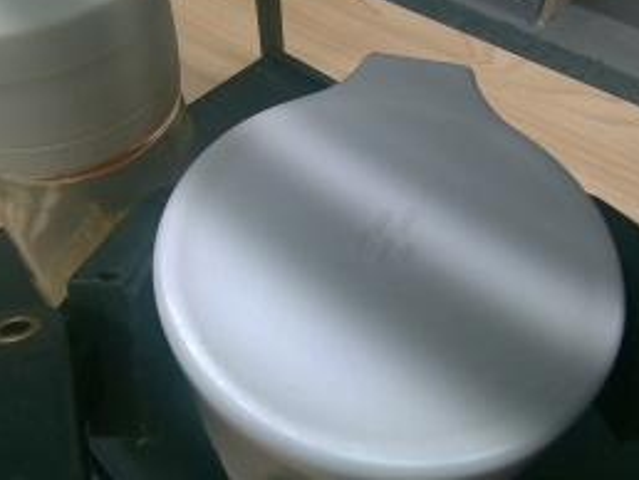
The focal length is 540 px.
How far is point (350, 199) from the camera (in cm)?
8.2
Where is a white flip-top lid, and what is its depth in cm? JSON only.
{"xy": [387, 265], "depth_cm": 7.5}
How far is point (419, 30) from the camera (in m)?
0.406
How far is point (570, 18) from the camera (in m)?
1.513
